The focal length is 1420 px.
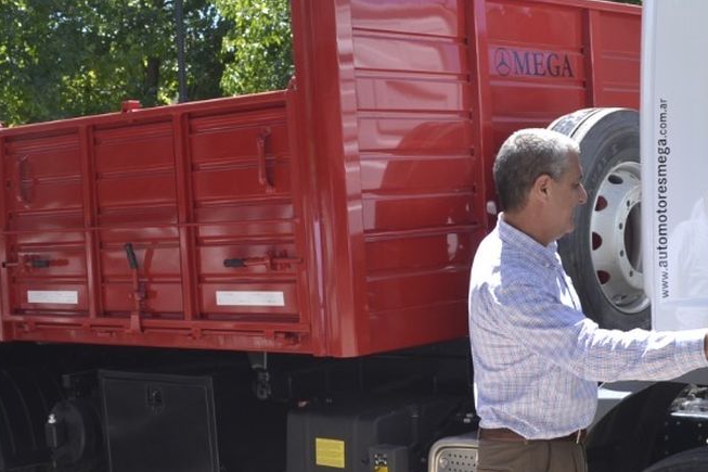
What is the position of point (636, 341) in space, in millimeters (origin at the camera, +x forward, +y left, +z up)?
(3599, -724, -269)

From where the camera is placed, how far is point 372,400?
580 cm

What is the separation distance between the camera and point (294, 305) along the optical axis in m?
5.35

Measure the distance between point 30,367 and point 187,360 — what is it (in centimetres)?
109

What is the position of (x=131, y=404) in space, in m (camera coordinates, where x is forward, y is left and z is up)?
(6.65, 1.05, -0.79)

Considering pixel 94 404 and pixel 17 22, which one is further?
pixel 17 22

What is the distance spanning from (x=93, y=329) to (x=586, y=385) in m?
3.14

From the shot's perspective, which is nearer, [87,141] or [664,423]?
[664,423]

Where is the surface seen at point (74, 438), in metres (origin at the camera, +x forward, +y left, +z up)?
(6.91, 1.37, -0.99)

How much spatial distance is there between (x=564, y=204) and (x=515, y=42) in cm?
210

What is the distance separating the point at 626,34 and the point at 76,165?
2.53 m

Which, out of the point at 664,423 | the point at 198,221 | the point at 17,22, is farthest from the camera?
the point at 17,22

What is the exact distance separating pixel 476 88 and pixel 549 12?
62 centimetres

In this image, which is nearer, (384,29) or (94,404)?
(384,29)

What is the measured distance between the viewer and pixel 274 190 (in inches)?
213

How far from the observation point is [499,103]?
18.7 feet

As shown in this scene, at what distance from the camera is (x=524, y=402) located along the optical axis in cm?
379

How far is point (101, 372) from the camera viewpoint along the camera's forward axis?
6.79 metres

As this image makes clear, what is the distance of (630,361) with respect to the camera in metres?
3.58

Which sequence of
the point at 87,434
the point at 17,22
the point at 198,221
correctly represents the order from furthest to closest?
the point at 17,22
the point at 87,434
the point at 198,221

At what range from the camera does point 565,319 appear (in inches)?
146

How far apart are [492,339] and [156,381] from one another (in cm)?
299

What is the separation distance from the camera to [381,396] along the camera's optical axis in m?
5.85
